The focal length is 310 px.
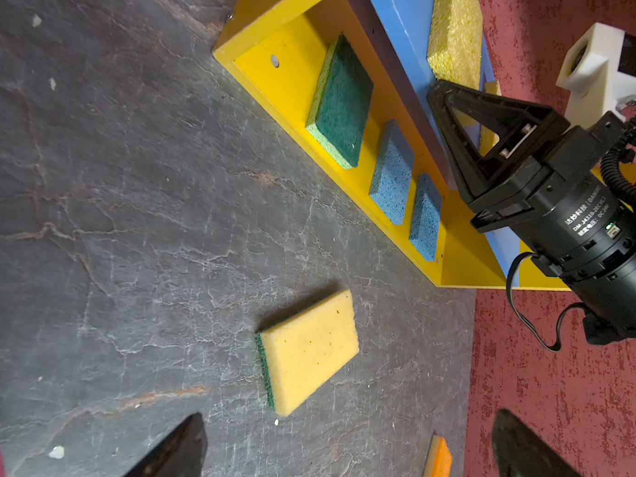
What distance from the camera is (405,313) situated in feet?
1.586

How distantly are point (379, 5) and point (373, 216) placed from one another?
25.4 centimetres

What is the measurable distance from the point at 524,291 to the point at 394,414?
0.577 m

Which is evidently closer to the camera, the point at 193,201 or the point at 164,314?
the point at 164,314

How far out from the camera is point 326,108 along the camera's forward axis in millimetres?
312

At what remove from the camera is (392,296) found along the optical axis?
1.490ft

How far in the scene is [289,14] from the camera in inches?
8.26

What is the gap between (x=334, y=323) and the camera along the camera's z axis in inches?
12.53

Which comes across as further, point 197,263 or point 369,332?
point 369,332

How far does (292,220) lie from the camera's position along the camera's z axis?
31.3 cm

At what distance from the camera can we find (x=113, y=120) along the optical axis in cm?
20.6

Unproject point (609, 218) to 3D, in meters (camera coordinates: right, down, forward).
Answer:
(0.176, -0.011, 0.170)

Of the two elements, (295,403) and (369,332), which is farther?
(369,332)

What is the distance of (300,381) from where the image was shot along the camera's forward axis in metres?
0.277

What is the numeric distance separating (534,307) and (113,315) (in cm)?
89.6

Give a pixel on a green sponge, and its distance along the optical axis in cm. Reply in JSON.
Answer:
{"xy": [341, 101], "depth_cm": 33.2}

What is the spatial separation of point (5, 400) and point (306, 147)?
0.267 meters

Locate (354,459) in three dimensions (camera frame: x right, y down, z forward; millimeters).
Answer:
(45, 250, 362)
